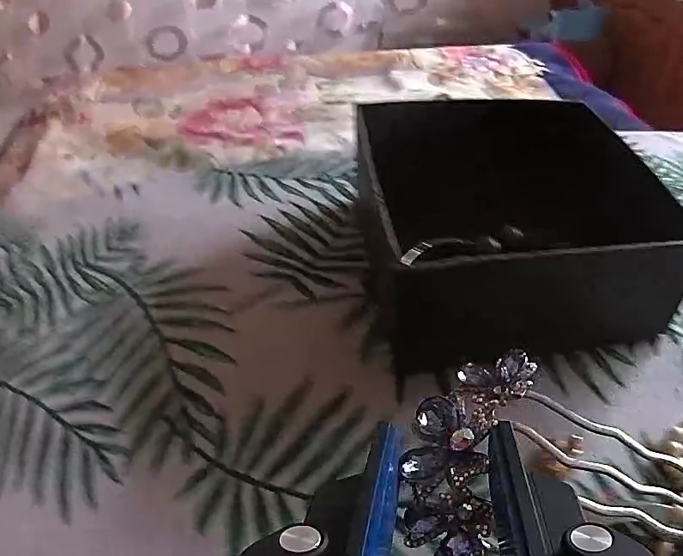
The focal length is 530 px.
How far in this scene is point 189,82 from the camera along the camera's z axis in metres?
1.223

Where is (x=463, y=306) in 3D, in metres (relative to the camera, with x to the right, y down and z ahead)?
(0.041, 0.010, 0.175)

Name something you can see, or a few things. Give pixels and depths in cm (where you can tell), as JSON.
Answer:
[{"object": "purple jewelled flower hairpin", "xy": [451, 479], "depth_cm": 11.8}, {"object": "open black box", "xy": [533, 229]}]

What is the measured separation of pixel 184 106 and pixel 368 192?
104.9cm

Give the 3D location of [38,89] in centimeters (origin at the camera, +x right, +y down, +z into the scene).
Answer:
(-124.6, -74.4, 176.8)

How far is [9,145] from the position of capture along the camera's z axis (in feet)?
3.367

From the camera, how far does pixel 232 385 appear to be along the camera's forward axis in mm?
202

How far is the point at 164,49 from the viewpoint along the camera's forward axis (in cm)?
182.4

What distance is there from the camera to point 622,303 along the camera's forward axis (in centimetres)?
18.4

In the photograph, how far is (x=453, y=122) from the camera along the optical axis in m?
0.259

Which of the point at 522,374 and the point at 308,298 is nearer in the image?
the point at 522,374

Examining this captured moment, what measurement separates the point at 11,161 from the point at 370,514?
114.7 centimetres

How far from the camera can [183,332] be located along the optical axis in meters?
0.224

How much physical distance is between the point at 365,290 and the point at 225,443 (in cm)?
9.4

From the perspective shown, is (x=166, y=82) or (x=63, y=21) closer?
(x=166, y=82)

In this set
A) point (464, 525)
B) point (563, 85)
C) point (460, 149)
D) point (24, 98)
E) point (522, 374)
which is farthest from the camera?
point (24, 98)

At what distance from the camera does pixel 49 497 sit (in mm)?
165

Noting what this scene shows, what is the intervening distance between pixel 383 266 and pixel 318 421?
0.201 feet
